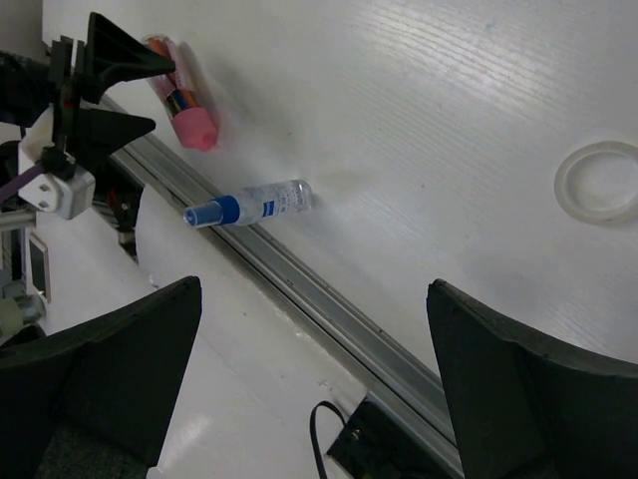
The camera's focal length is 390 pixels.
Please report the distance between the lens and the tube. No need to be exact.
42 cm

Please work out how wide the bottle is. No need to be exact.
3 cm

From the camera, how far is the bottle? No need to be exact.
32 cm

